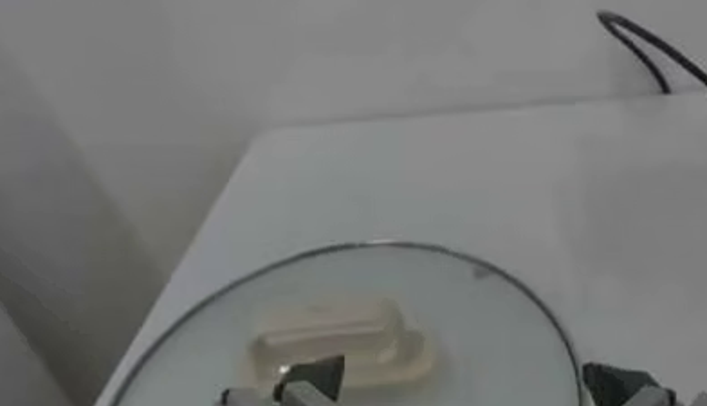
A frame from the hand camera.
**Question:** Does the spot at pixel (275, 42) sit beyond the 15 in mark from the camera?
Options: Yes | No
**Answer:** Yes

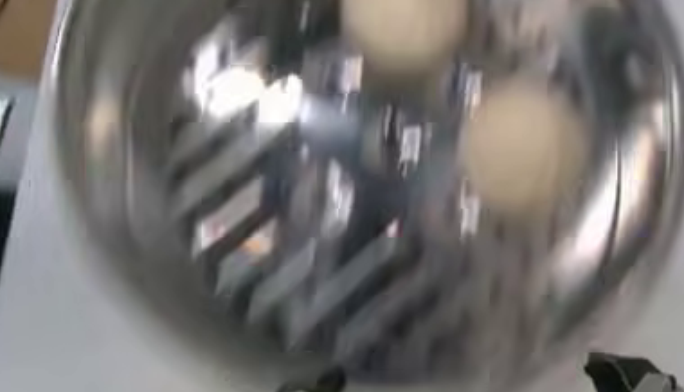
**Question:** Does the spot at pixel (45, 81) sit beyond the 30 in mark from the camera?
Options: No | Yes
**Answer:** No

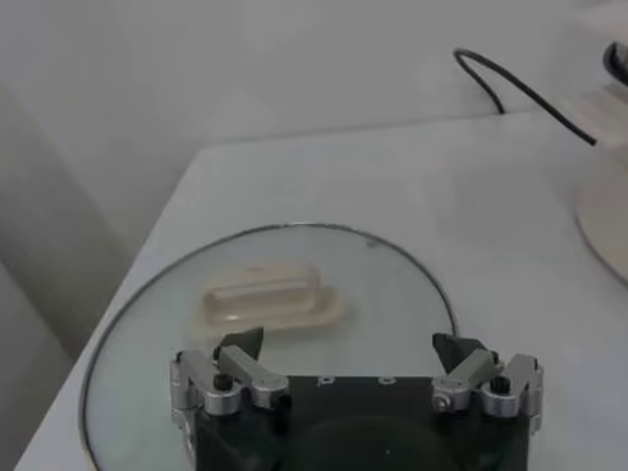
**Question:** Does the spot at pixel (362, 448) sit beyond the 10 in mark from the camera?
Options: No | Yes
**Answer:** No

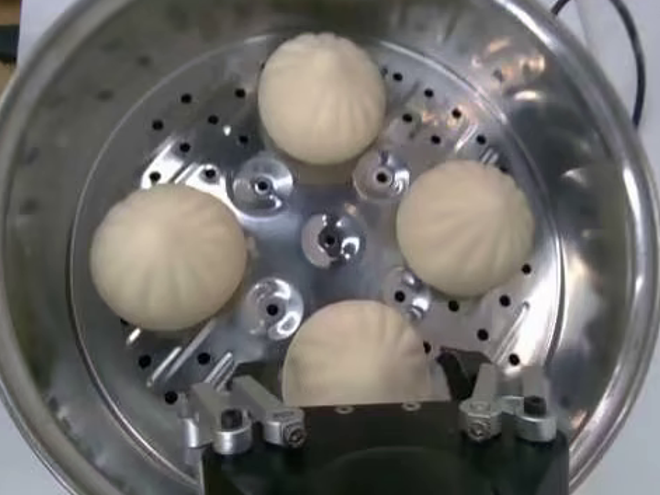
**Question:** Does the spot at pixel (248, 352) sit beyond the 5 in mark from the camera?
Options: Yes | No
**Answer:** Yes

